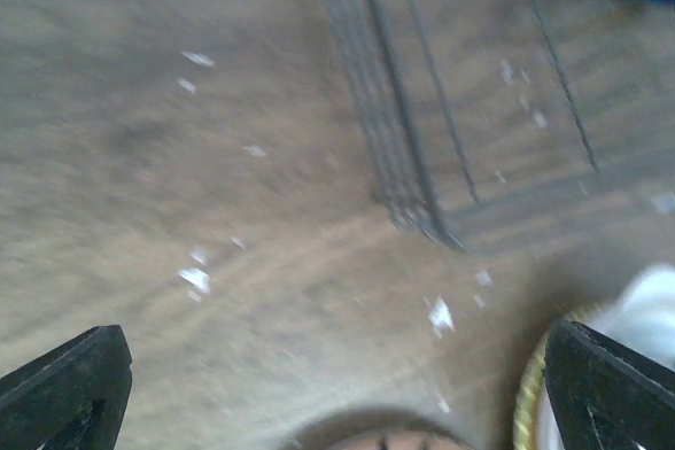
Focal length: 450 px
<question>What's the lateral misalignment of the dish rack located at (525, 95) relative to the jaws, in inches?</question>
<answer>right by 5.9</answer>
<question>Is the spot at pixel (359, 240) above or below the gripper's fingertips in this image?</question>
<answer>above</answer>
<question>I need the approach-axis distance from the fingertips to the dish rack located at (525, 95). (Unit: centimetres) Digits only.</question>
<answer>28.0</answer>
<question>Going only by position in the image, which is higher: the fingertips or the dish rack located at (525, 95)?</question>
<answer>the dish rack located at (525, 95)</answer>
